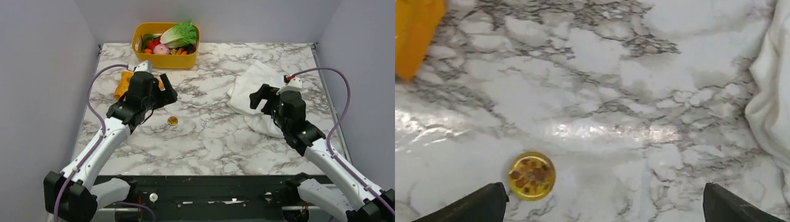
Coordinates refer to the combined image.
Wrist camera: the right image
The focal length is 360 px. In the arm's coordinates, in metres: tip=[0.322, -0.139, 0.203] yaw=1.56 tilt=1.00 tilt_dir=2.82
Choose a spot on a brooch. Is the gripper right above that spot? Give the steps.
Brooch: pixel (531, 175)
Where the gripper would land: (522, 179)
Error right in the picture ≈ 0.009 m
Error up in the picture ≈ 0.004 m
Picture right, in the arm's axes = (cos(yaw), sin(yaw)) = (cos(1.56), sin(1.56)) = (0.011, 1.000)
Picture up, in the arm's axes = (-sin(yaw), cos(yaw)) = (-1.000, 0.011)
Move = error right * picture right + error up * picture up = 0.009 * (0.011, 1.000) + 0.004 * (-1.000, 0.011) = (-0.004, 0.009) m
Goal = tip + move = (0.322, -0.139) + (-0.004, 0.009) = (0.318, -0.130) m
Length of the move = sqrt((-0.004)^2 + 0.009^2) = 0.010 m
Lined up (within 0.02 m)? 0.010 < 0.02, so yes
